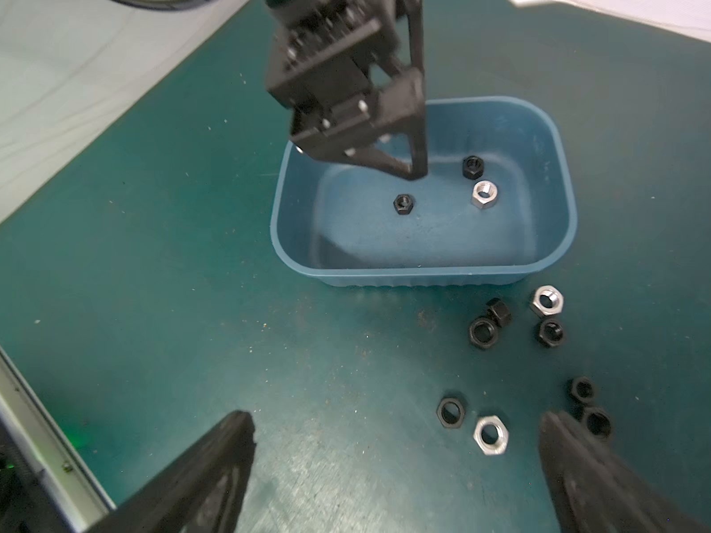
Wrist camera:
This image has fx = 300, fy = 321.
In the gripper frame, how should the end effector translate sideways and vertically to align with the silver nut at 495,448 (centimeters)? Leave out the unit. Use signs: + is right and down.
(+8.2, +13.9)
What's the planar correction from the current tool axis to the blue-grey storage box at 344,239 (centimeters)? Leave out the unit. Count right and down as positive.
(-5.0, +3.5)
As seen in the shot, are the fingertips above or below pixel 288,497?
above
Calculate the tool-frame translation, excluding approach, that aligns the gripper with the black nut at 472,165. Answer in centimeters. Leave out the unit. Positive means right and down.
(+8.9, -2.7)
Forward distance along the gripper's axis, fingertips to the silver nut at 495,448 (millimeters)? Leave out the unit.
86
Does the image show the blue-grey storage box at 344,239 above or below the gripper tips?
above
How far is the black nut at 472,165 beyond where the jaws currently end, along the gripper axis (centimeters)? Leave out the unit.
28.2
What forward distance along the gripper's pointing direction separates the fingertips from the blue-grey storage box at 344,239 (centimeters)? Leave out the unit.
23.1
